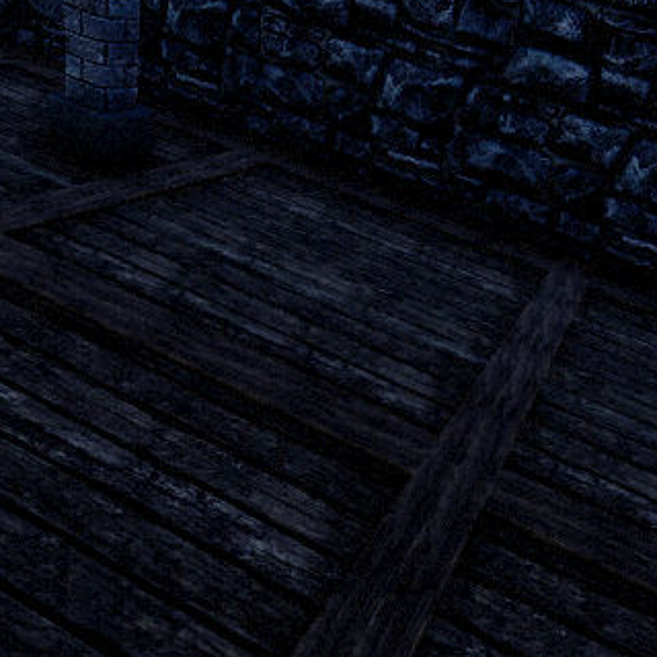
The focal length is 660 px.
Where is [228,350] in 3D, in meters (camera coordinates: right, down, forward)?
(-0.47, 0.12, 3.25)

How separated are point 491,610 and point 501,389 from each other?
4.75 feet

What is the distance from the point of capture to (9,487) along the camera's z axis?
2308mm

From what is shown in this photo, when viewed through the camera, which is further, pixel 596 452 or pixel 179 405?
pixel 596 452

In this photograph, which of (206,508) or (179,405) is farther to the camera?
(179,405)

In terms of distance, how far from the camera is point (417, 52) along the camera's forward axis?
226 inches

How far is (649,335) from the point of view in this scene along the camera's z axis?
4518 millimetres

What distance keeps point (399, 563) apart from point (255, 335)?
1.58 meters

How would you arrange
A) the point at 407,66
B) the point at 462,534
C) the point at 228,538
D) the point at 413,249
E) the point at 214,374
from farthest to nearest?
the point at 407,66 > the point at 413,249 > the point at 214,374 > the point at 462,534 > the point at 228,538

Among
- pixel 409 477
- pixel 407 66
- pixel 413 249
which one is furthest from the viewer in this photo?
pixel 407 66

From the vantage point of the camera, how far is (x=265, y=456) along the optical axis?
2.67m

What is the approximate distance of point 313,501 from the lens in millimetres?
2494

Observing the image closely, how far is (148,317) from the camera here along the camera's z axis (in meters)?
3.37

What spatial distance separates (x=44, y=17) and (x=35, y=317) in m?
5.57

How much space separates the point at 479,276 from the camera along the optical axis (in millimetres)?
4830

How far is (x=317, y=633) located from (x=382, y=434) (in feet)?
3.51

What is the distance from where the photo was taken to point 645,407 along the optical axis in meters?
3.61

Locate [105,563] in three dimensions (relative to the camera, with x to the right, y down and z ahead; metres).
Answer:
(-0.69, 0.75, 2.10)

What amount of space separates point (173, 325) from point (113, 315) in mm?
282

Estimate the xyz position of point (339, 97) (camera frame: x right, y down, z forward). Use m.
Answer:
(0.13, -2.09, 6.17)

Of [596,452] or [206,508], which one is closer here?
[206,508]

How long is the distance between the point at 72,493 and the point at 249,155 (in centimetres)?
432

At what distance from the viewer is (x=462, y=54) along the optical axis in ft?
18.4
